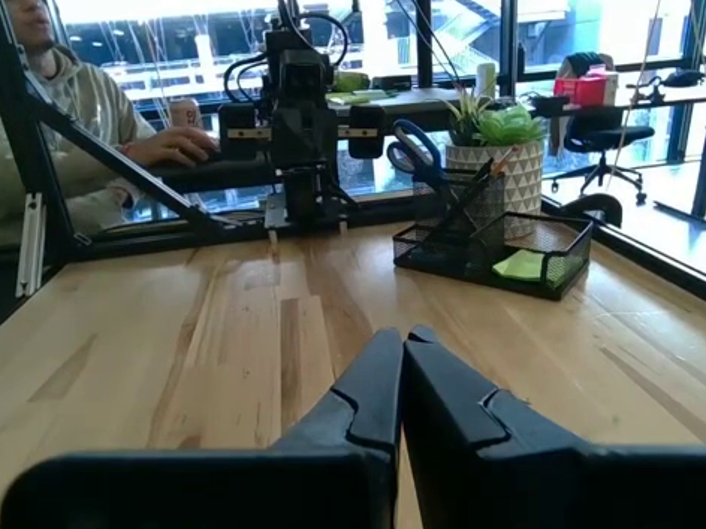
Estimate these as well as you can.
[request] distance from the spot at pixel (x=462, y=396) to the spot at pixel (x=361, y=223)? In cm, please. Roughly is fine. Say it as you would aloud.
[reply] Seventy centimetres
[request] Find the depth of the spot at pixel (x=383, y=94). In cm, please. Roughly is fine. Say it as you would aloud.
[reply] One hundred twenty-five centimetres
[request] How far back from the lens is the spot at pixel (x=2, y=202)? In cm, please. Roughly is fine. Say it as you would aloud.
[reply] Seventy-nine centimetres
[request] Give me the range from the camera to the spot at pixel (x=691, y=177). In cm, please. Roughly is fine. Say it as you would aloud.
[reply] Three hundred sixty-three centimetres
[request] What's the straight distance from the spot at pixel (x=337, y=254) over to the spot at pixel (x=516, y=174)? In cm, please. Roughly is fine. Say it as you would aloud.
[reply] Twenty-five centimetres
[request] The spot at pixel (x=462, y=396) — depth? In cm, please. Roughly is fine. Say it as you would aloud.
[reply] Seven centimetres
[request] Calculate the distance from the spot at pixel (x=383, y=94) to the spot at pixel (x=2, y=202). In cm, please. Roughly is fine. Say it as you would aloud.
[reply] Eighty-six centimetres
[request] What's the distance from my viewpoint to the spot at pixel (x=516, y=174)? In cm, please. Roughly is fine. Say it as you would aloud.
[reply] Sixty-one centimetres
